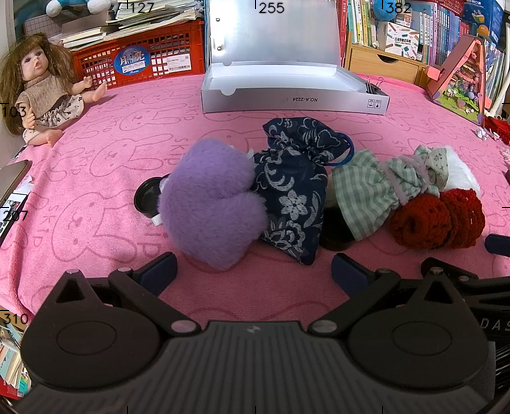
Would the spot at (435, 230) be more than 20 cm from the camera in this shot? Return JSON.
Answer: {"result": false}
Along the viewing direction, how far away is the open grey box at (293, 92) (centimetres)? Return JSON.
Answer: {"result_cm": 30.7}
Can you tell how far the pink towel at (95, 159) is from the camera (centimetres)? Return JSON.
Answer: {"result_cm": 24.5}
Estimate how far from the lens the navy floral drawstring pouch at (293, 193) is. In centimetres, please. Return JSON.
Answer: {"result_cm": 14.8}
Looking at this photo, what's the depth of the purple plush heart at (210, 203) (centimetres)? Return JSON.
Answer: {"result_cm": 13.6}
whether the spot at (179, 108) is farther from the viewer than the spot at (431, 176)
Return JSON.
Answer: {"result": true}
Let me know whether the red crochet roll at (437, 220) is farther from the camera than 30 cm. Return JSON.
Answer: {"result": false}
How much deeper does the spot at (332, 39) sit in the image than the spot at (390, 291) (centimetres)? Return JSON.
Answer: {"result_cm": 39.7}
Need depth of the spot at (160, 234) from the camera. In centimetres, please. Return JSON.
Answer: {"result_cm": 16.9}
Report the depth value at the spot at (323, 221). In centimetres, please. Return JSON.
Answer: {"result_cm": 16.1}
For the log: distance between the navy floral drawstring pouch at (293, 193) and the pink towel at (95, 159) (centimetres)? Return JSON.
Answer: {"result_cm": 24.7}
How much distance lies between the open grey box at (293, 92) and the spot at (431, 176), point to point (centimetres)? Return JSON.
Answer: {"result_cm": 22.8}
